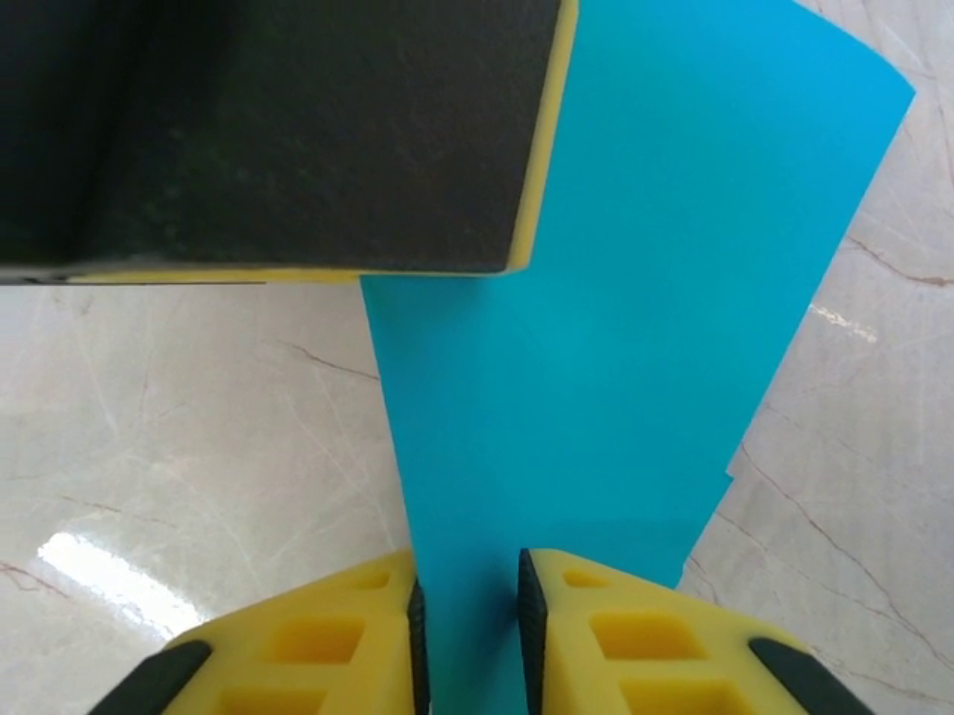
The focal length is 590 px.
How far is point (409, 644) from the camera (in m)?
0.07
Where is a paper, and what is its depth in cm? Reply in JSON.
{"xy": [574, 398], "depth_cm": 11.6}
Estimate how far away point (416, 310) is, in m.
0.11
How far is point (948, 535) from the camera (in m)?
0.12
